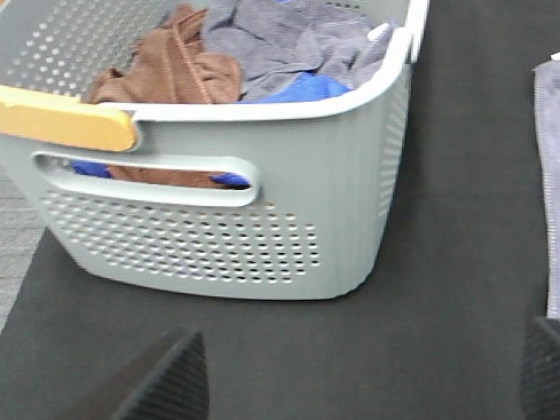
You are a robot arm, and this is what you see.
Input: how far the brown cloth seen at (x=172, y=70) from gripper fingers
a: 42 centimeters b: 76 centimeters
Output: a
Input: Left or right: where is the yellow strip seen at (x=26, y=113) relative to the jaws?
a: left b: right
Output: a
Input: Along the approach direction, how far is the yellow strip seen at (x=26, y=113) past the fingertips?
a: 6 centimeters b: 16 centimeters c: 10 centimeters d: 4 centimeters
Output: b
